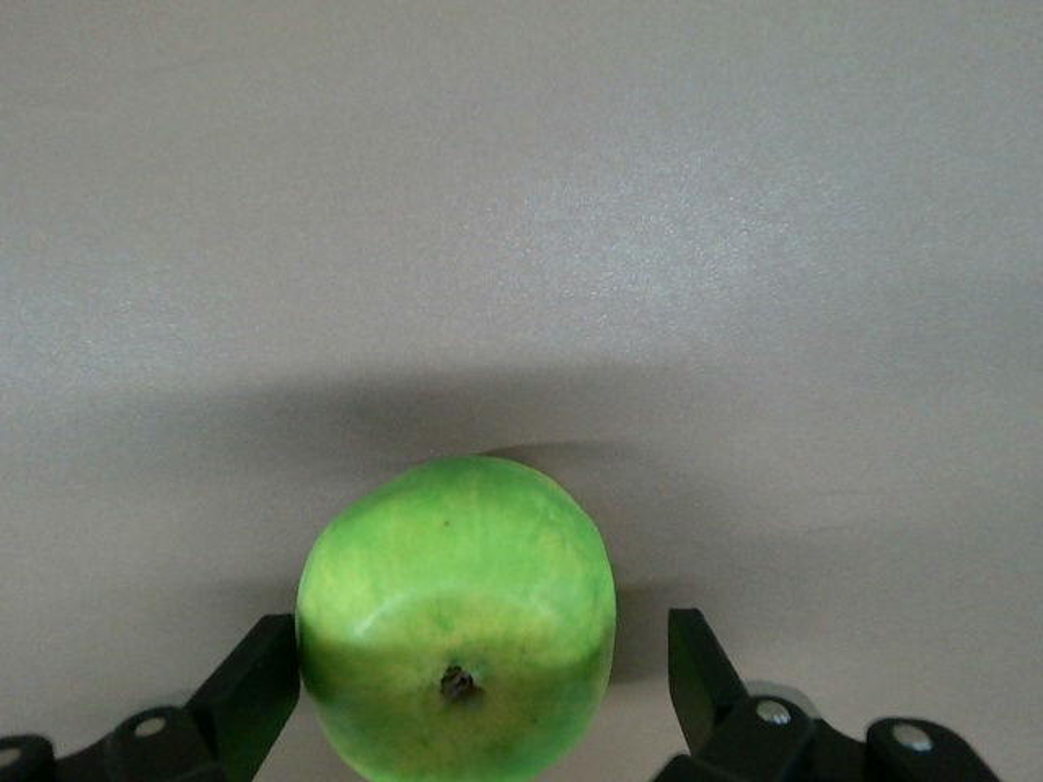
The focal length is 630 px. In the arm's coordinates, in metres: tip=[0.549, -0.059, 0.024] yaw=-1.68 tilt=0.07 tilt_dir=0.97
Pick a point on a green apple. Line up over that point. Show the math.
Green apple: at (457, 644)
Where the gripper would land: (483, 623)
Gap right in the picture ≈ -0.001 m
Gap up in the picture ≈ 0.011 m (measured parallel to the ground, though from here the point appears below the landing spot)
Picture right, in the arm's axes = (cos(yaw), sin(yaw)) = (cos(-1.68), sin(-1.68)) = (-0.109, -0.994)
Picture up, in the arm's axes = (-sin(yaw), cos(yaw)) = (0.994, -0.109)
Move = gap right * picture right + gap up * picture up = -0.001 * (-0.109, -0.994) + 0.011 * (0.994, -0.109) = (0.011, 0.000) m
Target = tip + move = (0.549, -0.059) + (0.011, 0.000) = (0.560, -0.059) m
Length of the move = sqrt(0.011^2 + 0.000^2) = 0.011 m
Lined up before moving (within 0.02 m)? 0.011 < 0.02, so yes
